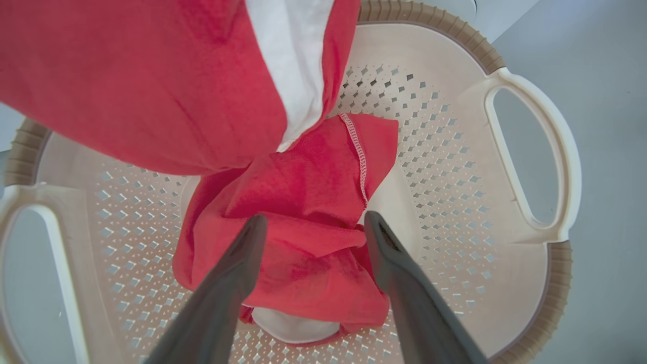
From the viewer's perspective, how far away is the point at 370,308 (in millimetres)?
189

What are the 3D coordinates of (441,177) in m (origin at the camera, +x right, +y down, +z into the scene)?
(0.106, 0.000, 0.219)

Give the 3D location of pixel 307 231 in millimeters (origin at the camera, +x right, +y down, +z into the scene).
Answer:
(-10, 37, 166)

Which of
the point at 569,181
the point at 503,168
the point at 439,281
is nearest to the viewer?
the point at 569,181

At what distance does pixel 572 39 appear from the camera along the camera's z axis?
35.9cm

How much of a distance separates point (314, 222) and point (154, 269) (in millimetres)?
135

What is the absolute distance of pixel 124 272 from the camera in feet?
0.56

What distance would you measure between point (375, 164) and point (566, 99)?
36.0 centimetres

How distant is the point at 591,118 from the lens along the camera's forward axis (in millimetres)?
337

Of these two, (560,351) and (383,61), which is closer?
(383,61)

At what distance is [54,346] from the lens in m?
0.24

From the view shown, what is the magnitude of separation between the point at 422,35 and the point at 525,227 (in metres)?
0.14

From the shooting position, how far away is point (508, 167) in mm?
164

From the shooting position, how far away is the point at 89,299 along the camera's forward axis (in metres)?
0.14

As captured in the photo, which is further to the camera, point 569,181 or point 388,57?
point 388,57

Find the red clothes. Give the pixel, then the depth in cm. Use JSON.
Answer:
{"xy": [303, 222], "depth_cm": 16.7}

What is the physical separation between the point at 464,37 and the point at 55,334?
18.42 inches

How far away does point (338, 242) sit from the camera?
0.17 metres
